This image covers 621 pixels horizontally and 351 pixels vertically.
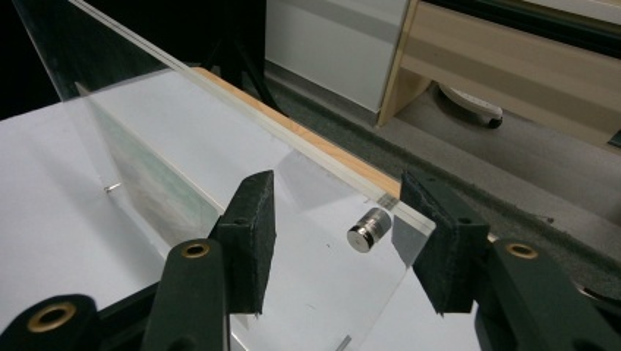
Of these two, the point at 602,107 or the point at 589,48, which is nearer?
the point at 589,48

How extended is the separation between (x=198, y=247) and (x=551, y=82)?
1.33 metres

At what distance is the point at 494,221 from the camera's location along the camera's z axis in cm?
120.5

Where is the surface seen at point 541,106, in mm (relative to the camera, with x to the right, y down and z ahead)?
(808, -242, 1104)

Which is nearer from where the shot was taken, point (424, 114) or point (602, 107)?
point (602, 107)

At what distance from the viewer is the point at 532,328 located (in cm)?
4.9

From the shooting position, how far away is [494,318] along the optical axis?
66 mm

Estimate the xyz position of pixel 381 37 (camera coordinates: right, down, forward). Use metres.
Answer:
(0.298, -0.576, 1.323)

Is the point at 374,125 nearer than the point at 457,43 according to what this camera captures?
No

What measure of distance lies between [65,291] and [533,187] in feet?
5.23

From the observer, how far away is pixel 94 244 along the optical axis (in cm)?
33.0

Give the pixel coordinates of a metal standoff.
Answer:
[366, 228]

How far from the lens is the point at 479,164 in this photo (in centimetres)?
143.7

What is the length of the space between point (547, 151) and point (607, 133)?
1.832 ft

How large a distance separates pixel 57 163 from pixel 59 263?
162mm

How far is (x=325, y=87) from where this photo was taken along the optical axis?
5.436ft

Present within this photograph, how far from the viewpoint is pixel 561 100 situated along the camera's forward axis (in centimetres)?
105.9

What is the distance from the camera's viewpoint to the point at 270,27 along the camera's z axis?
1.69 m
